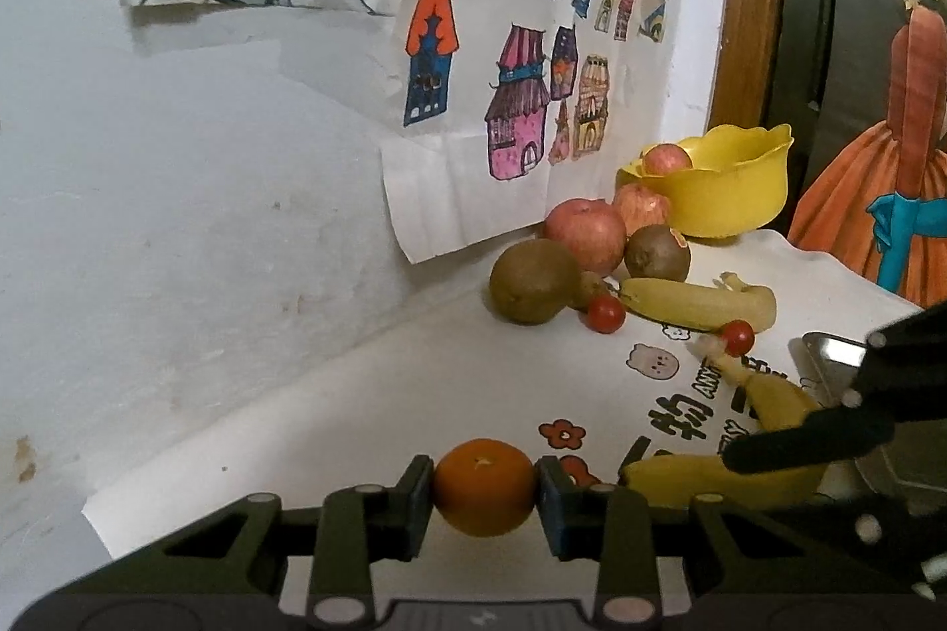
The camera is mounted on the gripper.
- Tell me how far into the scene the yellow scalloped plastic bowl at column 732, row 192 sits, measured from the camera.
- I'd estimate 0.451 m.
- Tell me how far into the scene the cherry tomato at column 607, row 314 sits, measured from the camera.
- I'd estimate 0.307 m.
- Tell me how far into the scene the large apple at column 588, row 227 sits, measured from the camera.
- I'd estimate 0.364 m.
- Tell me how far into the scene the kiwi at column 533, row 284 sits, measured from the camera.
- I'd estimate 0.294 m.
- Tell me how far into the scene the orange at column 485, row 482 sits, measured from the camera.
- I'd estimate 0.135 m.
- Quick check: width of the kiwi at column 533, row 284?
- Roughly 0.058 m.
